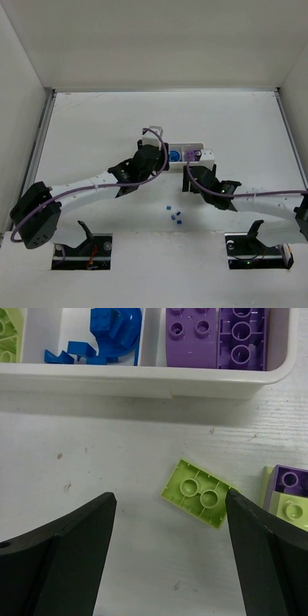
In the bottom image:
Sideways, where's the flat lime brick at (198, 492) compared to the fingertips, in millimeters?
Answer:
Right: 19 mm
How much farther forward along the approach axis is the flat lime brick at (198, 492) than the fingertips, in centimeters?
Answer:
About 1.8 cm
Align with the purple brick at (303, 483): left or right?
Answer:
Right
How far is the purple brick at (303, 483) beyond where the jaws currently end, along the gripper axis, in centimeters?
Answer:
About 0.5 cm
